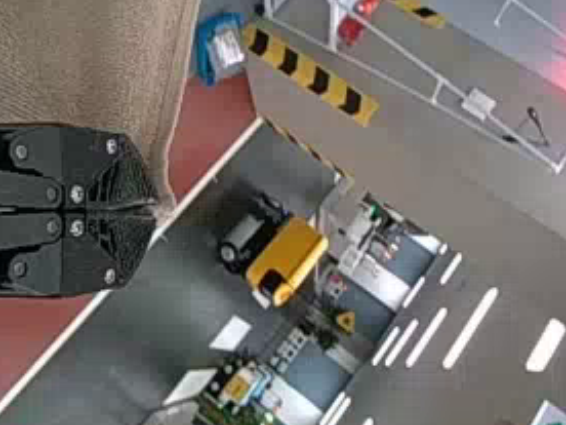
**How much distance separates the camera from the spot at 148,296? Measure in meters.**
3.47

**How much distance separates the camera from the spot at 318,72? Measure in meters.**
2.12

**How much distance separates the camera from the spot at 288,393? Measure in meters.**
14.23

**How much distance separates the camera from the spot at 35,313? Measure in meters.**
2.38

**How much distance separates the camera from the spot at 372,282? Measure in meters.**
13.96

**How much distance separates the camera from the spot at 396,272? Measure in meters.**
13.75

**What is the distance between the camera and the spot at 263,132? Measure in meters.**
3.34

